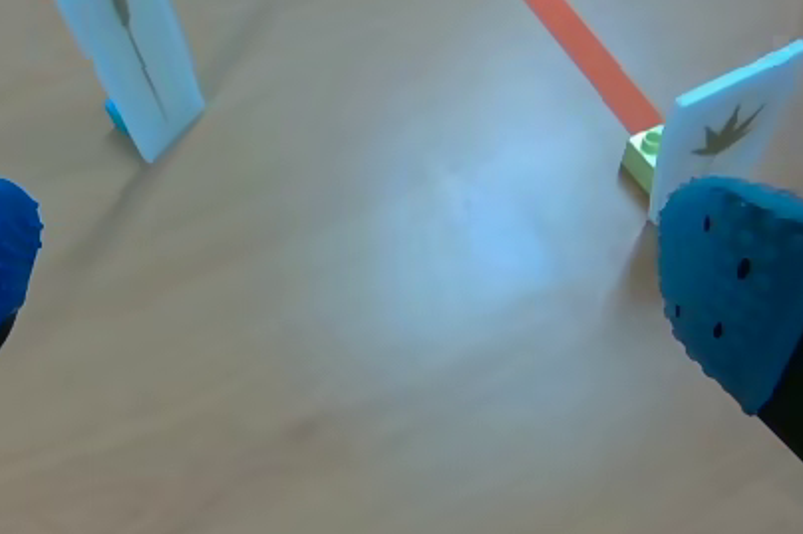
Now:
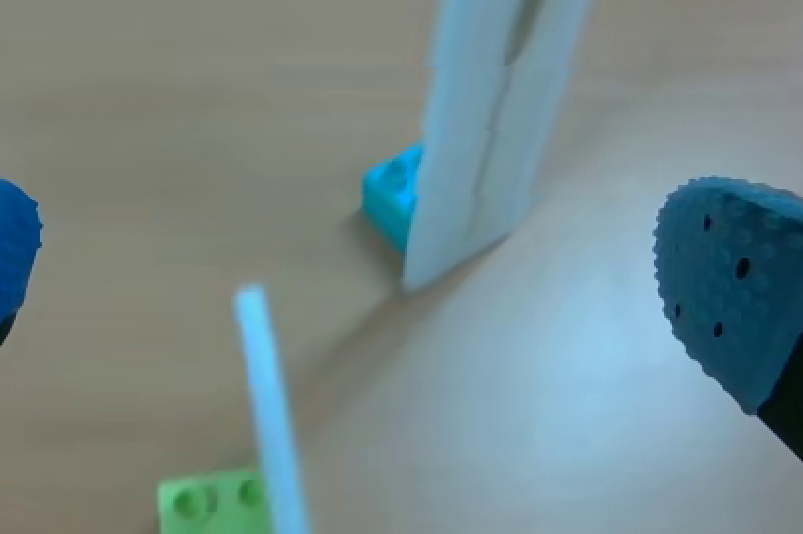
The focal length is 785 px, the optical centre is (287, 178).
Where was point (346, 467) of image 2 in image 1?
[125, 268]
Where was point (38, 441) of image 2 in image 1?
out of view
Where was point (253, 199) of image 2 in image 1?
[48, 138]
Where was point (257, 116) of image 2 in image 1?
[42, 86]
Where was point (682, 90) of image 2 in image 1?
out of view
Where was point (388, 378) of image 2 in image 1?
[142, 216]
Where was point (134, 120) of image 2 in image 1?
out of view
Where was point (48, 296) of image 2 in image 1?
out of view
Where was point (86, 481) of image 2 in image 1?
out of view
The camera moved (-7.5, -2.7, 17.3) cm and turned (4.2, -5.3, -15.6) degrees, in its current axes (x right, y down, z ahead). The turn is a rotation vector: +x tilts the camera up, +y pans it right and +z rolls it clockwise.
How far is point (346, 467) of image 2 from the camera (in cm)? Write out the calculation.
Match in image 1: (125, 268)
Lens distortion: small
With the camera's turn undone = (125, 268) rotated by (-4.2, 5.3, 15.6) degrees = (172, 287)
Disparity in y = 287 - 467 = -180 px
Pixels from centre = 287 - 178 = 109 px
Depth = (focal length × move down - pixels from centre × move ahead) / disparity = (785 × (-2.7) - 109 × 17.3) / (-180) = (-2119.5 - 1885.7) / (-180) = -4005.2 / (-180) = 22.3 cm
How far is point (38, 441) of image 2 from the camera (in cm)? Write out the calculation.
Match in image 1: out of view, so can't triangulate
Depth ≈ 22.7 cm
